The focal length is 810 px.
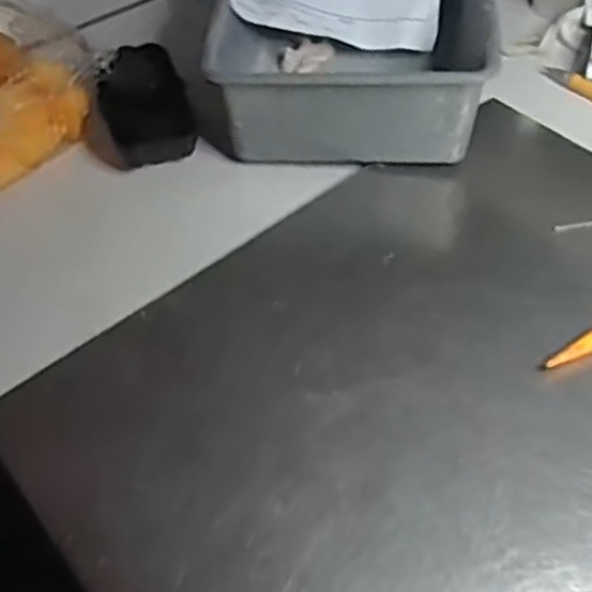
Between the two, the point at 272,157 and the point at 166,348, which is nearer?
the point at 166,348

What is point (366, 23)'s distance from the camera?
0.54 meters

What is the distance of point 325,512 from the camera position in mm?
334

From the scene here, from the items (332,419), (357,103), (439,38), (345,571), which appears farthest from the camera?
(439,38)

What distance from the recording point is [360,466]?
0.35 meters

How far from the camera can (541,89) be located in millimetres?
531

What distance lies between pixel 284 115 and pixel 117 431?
0.20m

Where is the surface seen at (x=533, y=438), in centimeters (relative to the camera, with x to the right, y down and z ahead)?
(9.9, 5.9, 35.1)

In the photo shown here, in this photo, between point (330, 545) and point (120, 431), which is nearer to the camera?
point (330, 545)

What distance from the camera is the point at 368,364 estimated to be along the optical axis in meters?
0.38

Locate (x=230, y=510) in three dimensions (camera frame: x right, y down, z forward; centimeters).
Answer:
(-2.7, 8.6, 33.7)

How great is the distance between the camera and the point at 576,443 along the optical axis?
0.35 meters

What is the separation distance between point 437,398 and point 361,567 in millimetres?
83

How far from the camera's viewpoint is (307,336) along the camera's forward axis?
1.279 feet

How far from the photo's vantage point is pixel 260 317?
1.311 feet

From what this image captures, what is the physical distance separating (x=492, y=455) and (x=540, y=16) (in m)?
0.38

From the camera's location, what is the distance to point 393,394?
0.37 meters

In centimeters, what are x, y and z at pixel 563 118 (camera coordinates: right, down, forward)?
(16.8, -11.2, 51.1)

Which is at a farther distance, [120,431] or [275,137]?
[275,137]

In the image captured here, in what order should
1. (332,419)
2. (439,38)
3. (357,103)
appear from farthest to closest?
(439,38) → (357,103) → (332,419)

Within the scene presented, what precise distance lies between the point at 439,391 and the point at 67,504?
0.548ft

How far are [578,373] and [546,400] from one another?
2.4cm

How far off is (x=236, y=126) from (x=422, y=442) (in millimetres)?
209
